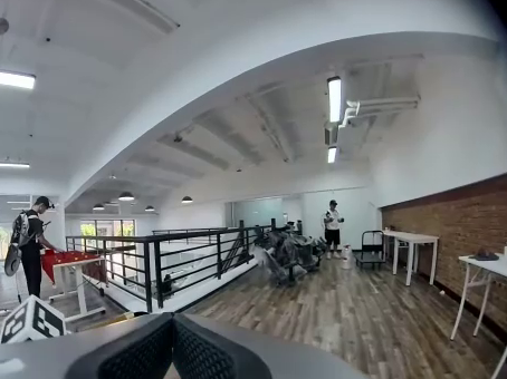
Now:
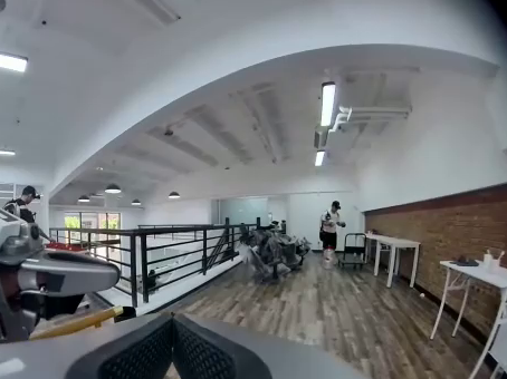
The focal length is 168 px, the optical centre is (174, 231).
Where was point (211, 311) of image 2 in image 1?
[226, 316]
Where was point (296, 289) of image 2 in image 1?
[313, 291]
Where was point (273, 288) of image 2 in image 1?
[289, 290]
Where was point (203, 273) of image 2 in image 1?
[218, 277]
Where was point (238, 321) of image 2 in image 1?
[253, 326]
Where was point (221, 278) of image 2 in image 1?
[237, 281]
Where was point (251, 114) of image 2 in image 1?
[259, 114]
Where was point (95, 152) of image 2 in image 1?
[107, 162]
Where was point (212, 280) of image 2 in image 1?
[227, 284]
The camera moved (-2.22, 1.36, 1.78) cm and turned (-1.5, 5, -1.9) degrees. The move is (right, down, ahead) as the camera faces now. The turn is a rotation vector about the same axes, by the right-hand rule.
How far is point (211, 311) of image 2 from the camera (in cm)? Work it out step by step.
Match in image 1: (226, 316)
Lens distortion: too large to triangulate
Depth ~ 191.8 cm
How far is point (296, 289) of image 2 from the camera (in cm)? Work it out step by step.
Match in image 1: (313, 291)
Lens distortion: too large to triangulate
Depth ~ 228.9 cm
